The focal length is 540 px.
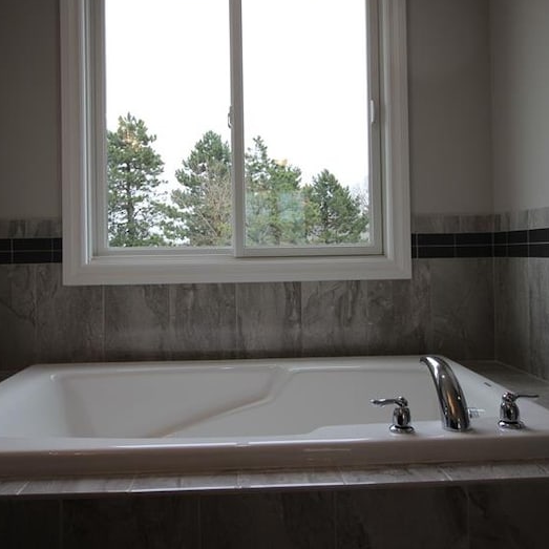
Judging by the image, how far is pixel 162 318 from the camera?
2181 mm

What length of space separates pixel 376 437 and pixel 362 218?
1.28 metres

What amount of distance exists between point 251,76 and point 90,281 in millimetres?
1090

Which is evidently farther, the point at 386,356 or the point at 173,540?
the point at 386,356

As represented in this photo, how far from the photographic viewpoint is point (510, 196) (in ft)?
7.07

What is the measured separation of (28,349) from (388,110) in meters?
1.77

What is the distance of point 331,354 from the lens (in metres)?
2.23

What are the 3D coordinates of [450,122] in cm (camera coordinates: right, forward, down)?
(74, 226, -64)

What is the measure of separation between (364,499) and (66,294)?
4.92ft

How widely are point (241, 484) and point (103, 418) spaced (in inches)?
39.5

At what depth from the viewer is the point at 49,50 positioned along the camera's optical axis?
7.02 feet

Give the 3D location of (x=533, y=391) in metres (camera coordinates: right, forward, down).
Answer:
(0.85, 1.82, 0.38)

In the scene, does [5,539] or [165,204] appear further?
[165,204]

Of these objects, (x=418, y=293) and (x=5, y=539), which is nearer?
(x=5, y=539)

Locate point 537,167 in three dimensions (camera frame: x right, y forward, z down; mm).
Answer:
(947, 1957, -386)

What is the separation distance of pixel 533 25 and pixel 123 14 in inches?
64.1

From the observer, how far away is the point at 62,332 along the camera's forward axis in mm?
2164

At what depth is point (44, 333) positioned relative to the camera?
2166mm

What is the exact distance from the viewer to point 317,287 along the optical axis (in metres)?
2.22

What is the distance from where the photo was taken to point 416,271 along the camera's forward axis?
2257mm

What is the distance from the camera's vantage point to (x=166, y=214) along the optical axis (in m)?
2.31
